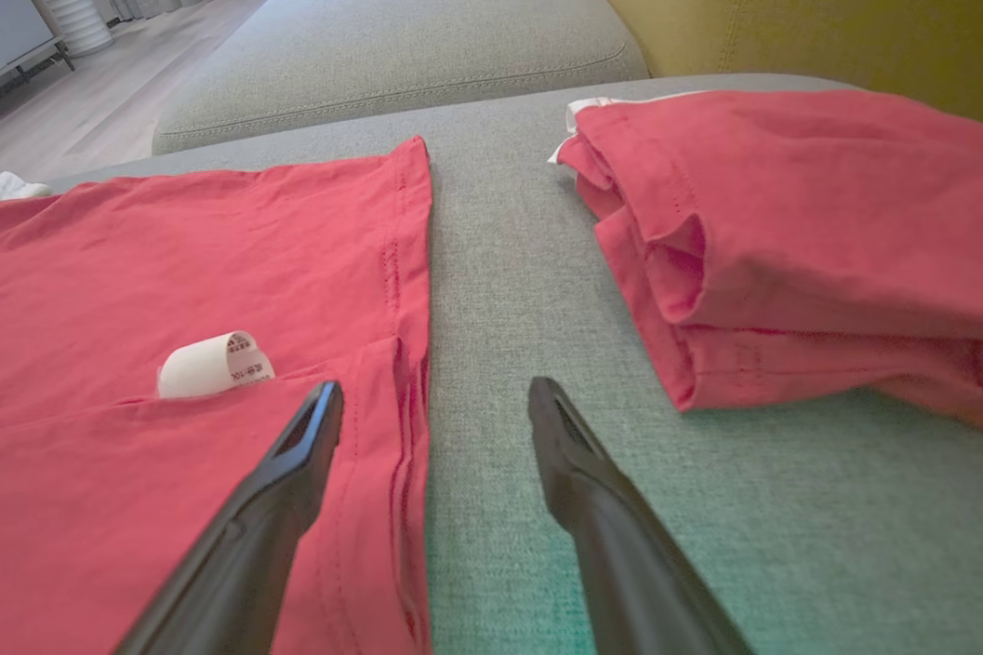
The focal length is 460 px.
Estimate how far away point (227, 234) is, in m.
0.209
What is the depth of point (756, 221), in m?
0.110
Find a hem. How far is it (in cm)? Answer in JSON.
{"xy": [409, 293], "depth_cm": 16.3}
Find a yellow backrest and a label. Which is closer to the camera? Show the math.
Yellow backrest: pixel (808, 32), depth ≈ 34.0 cm
Label: pixel (214, 365), depth ≈ 14.1 cm
Depths: 14.1 < 34.0
Closer to the camera: label
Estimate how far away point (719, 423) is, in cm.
12.5
